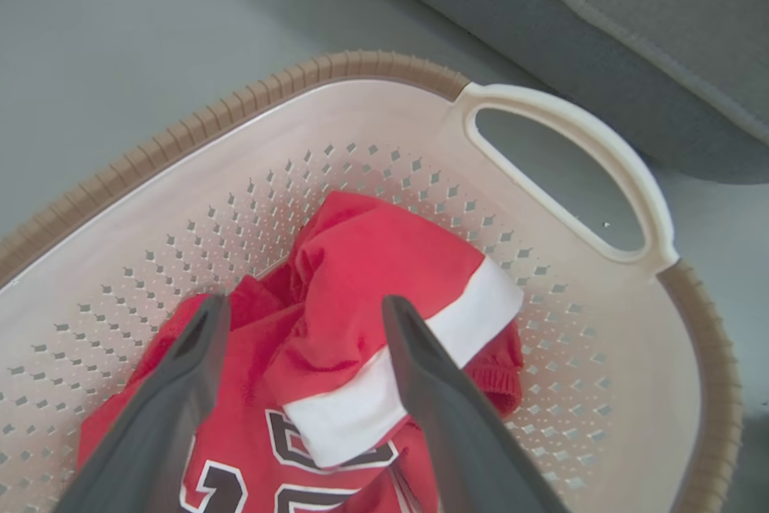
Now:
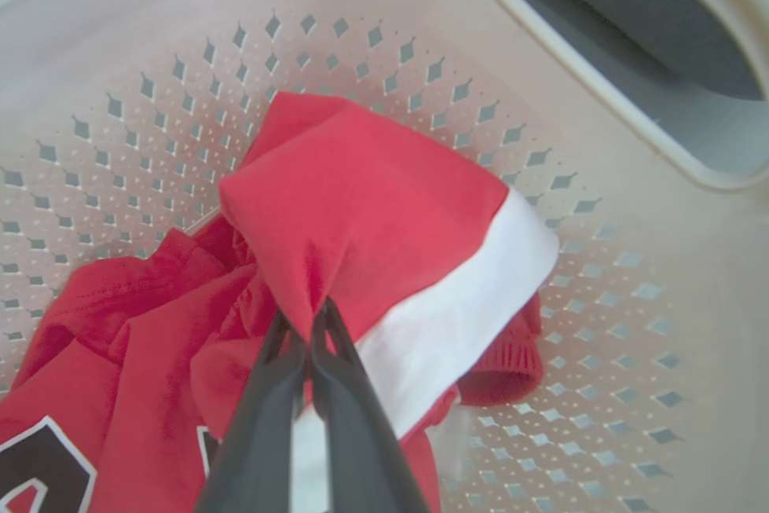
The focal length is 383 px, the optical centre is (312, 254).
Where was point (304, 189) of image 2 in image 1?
[346, 254]
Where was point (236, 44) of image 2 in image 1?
[305, 160]
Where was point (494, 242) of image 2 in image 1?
[471, 292]
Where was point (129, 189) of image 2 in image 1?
[226, 247]
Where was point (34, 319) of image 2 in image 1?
[152, 332]
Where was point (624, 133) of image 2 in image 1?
[557, 223]
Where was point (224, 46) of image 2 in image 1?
[297, 162]
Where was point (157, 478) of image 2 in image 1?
[237, 445]
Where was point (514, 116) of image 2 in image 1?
[488, 209]
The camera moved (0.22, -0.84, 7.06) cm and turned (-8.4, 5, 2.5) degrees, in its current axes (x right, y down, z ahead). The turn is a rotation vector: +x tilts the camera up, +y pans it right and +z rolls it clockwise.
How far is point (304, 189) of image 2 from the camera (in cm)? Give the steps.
Same point in image 1: (346, 254)
Lens distortion: small
Corrected for the turn = (346, 254) rotated by (8.4, -5, -2.5) degrees = (311, 197)
Disparity in y = 197 − 189 = 8 px, too small to triangulate
Depth by eye ≈ 11.0 cm
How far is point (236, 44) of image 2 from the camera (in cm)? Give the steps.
Same point in image 1: (305, 160)
Lens distortion: small
Corrected for the turn = (305, 160) rotated by (8.4, -5, -2.5) degrees = (265, 98)
Disparity in y = 98 − 44 = 54 px
Pixels from centre = 98 − 254 = -156 px
Depth = (focal length × move down − pixels from centre × move ahead) / disparity = (383 × (-0.84) − (-156) × 7.06) / 54 = (-321.72 − (-1101.36)) / 54 = 779.64 / 54 = 14.4 cm
